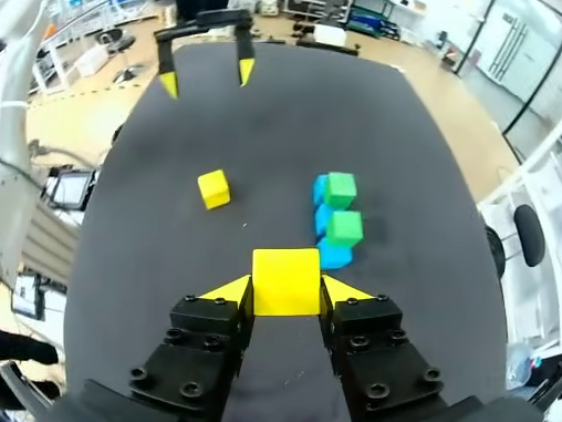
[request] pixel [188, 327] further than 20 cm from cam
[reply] no
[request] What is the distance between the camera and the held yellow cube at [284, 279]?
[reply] The camera is 10.8 cm from the held yellow cube at [284, 279].
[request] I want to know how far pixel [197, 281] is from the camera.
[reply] Maybe 24.2 cm.
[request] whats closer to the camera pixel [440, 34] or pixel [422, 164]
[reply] Pixel [422, 164], I think.
